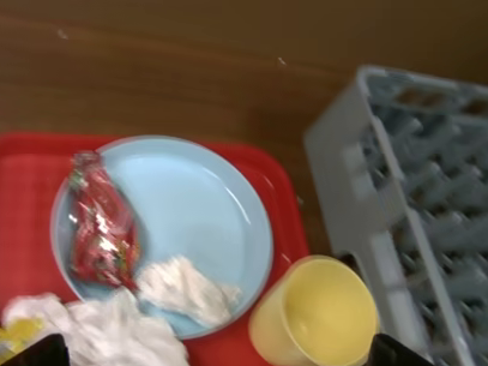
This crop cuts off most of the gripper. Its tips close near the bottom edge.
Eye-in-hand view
gripper pushed 670 mm where it points... still short of the round light-blue plate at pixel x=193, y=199?
(A) No
(B) Yes
A
From the wrist camera view, is the round light-blue plate on the gripper's left side?
(A) Yes
(B) No
A
